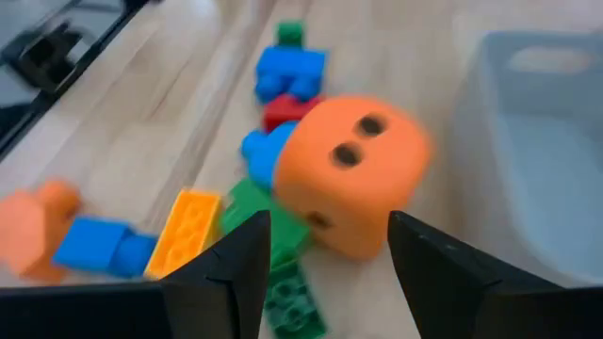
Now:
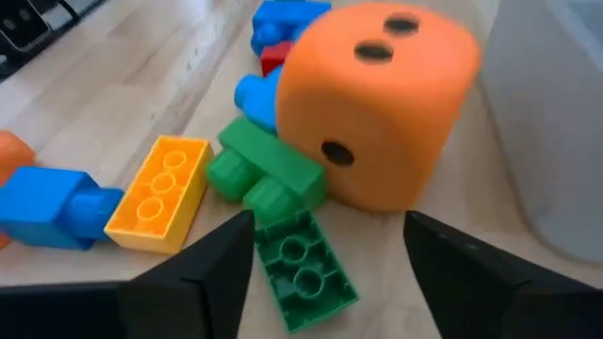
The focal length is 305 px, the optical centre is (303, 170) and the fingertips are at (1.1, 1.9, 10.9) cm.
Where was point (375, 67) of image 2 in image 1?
[346, 170]
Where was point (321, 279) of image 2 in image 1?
[302, 316]
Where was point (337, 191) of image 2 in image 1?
[320, 240]
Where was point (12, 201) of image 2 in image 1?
[76, 248]
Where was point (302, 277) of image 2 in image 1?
[289, 314]
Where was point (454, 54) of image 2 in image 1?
[407, 155]
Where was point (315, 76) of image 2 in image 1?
[302, 176]
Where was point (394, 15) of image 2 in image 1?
[367, 113]
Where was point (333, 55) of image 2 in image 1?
[315, 159]
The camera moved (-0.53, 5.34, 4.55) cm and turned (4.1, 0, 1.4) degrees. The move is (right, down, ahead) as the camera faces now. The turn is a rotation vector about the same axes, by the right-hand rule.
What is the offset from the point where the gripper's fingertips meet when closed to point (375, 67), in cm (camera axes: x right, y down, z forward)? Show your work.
Same point in image 1: (346, 170)
Lens distortion: small
Corrected for the turn = (346, 170) rotated by (-4.1, 0, -1.4) degrees = (346, 191)
Disparity in y = 191 - 67 = 124 px
Pixels from centre = 191 - 170 = 21 px
Depth = (focal length × move down - pixels from centre × move ahead) / disparity = (305 × 5.34 - 21 × 4.55) / 124 = (1628.7 - 95.55) / 124 = 1533.15 / 124 = 12.4 cm
Right of the camera = (x - centre x) × depth / focal length = (375 - 303) × 12.4 / 305 = 2.9 cm
Down from the camera = (y - centre y) × depth / focal length = (67 - 170) × 12.4 / 305 = -4.2 cm
From the fingertips = (right, down, depth) - fingertips = (2.9, -4.2, 12.4) - (1.1, 1.9, 10.9) = (1.8, -6.1, 1.5) cm
Would the fingertips close on that exact spot? no
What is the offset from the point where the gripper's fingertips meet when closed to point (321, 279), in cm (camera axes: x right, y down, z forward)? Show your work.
Same point in image 1: (302, 316)
Lens distortion: small
Corrected for the turn = (302, 316) rotated by (-4.1, 0, -1.4) degrees = (306, 344)
Disparity in y = 344 - 279 = 65 px
Pixels from centre = 344 - 170 = 174 px
Depth = (focal length × move down - pixels from centre × move ahead) / disparity = (305 × 5.34 - 174 × 4.55) / 65 = (1628.7 - 791.7) / 65 = 837 / 65 = 12.9 cm
Right of the camera = (x - centre x) × depth / focal length = (321 - 303) × 12.9 / 305 = 0.8 cm
Down from the camera = (y - centre y) × depth / focal length = (279 - 170) × 12.9 / 305 = 4.6 cm
From the fingertips = (right, down, depth) - fingertips = (0.8, 4.6, 12.9) - (1.1, 1.9, 10.9) = (-0.3, 2.7, 2.0) cm
Would the fingertips close on that exact spot? no
